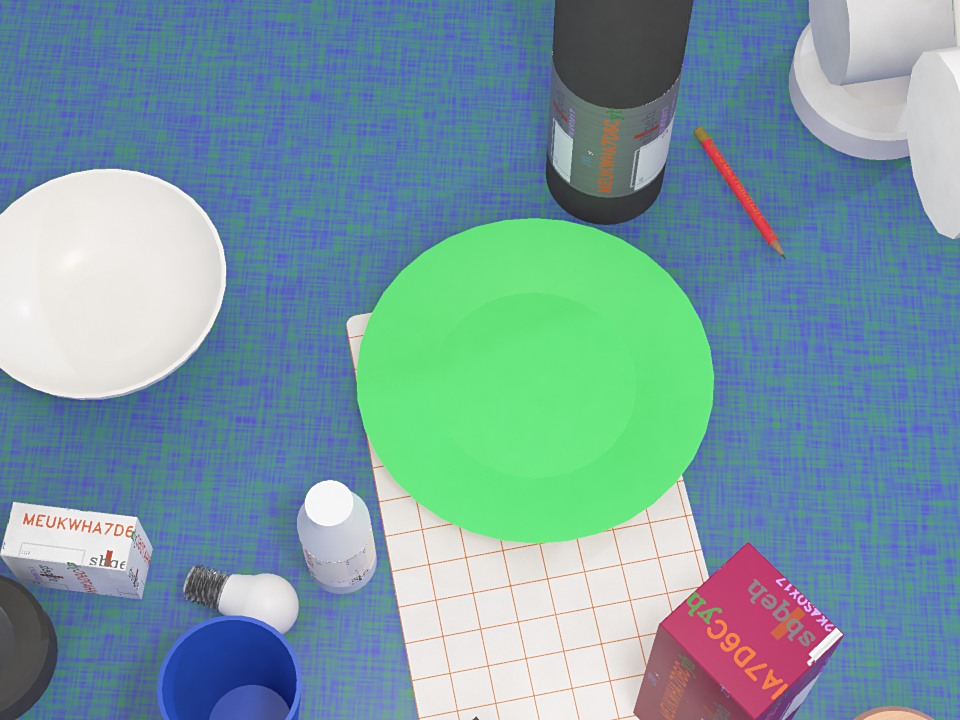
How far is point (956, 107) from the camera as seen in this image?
902 millimetres

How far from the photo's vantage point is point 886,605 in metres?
1.204

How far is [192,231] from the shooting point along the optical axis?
1.286 metres

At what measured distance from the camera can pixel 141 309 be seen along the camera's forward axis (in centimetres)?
129.7

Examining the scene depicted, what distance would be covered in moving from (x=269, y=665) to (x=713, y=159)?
19.86 inches

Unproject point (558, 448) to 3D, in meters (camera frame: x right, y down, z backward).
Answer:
(0.054, 0.061, -1.247)

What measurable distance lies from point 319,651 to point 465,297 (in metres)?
0.276

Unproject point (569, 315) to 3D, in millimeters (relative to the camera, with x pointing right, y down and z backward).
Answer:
(64, -32, -1291)

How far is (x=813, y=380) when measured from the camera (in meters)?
1.275

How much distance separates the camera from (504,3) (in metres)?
1.414

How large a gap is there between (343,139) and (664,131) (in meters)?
0.259

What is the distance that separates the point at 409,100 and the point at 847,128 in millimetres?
329

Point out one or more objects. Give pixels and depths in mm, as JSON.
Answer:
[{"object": "bowl", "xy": [105, 283], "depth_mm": 1306}, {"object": "box", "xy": [77, 550], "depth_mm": 1158}]

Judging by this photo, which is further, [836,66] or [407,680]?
[836,66]

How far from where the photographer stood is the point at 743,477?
4.080 ft

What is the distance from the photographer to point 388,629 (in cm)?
119.9

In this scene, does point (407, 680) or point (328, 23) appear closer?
point (407, 680)

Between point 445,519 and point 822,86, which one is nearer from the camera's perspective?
point 445,519
